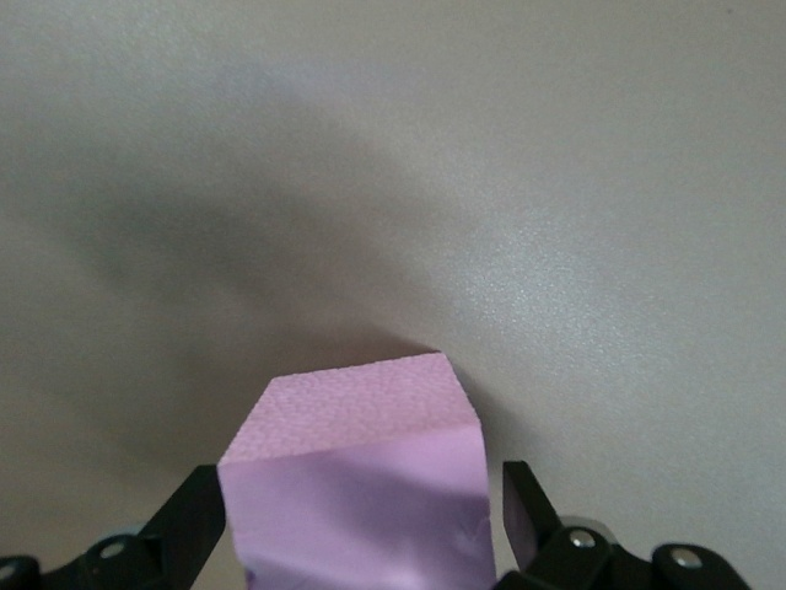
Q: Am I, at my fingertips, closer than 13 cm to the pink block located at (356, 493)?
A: yes
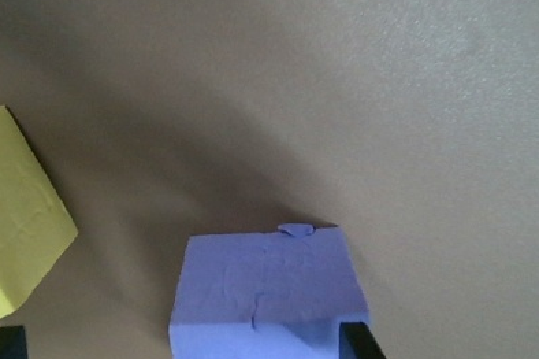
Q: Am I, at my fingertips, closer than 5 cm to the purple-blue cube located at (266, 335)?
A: yes
